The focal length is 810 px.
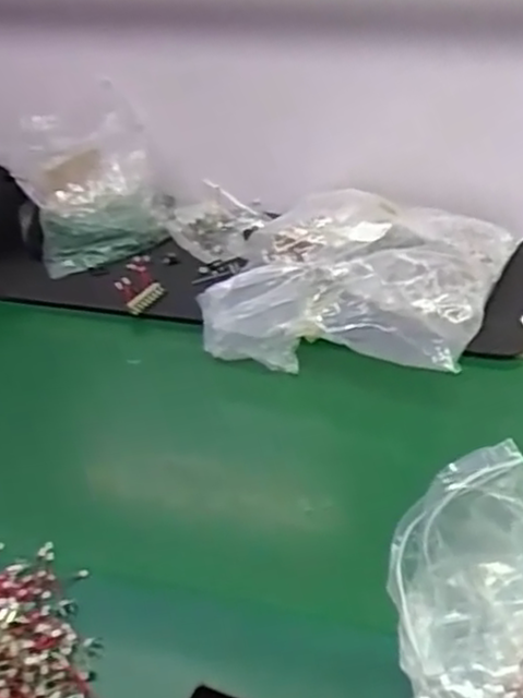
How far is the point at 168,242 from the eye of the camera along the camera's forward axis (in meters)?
1.142

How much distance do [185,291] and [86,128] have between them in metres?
0.345

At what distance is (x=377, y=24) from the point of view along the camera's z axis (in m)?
1.031

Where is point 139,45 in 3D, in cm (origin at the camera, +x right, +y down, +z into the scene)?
(-17.1, -42.6, 114.6)

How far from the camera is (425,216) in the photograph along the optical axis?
1019mm

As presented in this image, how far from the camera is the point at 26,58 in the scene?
121.7 centimetres

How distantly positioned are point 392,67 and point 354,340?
41.7 centimetres

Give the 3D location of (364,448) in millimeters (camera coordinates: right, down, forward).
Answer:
(109, 106, 855)

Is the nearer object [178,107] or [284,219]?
[284,219]

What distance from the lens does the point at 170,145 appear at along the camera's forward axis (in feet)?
3.994

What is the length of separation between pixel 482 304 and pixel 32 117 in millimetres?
724

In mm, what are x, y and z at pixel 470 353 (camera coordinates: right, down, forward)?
(226, 5, 876)

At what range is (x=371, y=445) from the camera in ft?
2.800

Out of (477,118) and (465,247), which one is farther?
(477,118)

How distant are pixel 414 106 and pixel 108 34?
44.0 centimetres

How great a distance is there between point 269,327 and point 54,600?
0.375 meters

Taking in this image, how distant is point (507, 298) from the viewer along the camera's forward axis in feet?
3.135

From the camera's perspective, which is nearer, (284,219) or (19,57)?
(284,219)

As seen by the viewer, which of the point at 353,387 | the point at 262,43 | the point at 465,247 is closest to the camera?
the point at 353,387

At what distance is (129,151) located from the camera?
3.929 feet

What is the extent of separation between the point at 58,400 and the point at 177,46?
523 mm

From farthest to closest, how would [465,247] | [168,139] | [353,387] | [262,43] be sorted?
[168,139] > [262,43] > [465,247] > [353,387]

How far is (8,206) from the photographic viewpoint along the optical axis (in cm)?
111.9
